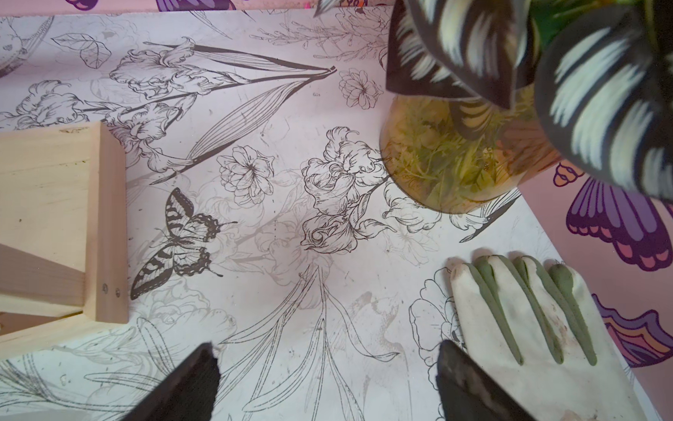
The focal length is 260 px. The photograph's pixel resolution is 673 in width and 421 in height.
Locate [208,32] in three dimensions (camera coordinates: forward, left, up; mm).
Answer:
(322, 164, 212)

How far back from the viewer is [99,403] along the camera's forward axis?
6.49 inches

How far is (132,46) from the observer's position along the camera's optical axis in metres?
0.29

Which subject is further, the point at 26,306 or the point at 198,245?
the point at 198,245

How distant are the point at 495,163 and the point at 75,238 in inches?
13.67

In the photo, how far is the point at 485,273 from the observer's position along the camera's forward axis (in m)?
0.25

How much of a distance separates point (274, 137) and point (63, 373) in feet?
0.79

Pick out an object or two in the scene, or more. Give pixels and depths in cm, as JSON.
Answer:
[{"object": "white glove", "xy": [542, 343], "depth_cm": 22.8}]

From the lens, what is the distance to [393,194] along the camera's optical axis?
27.7 cm

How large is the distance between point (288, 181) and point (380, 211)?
97mm

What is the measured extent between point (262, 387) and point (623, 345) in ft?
1.22

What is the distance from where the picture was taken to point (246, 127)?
10.83 inches

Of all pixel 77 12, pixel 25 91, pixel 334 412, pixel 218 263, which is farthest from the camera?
pixel 77 12

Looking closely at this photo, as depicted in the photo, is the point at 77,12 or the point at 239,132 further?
the point at 77,12

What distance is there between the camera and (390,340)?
21.8 centimetres

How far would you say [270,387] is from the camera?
0.19 m

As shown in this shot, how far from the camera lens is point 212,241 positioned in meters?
0.22

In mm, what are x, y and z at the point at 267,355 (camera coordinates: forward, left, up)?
(196, 53, -104)
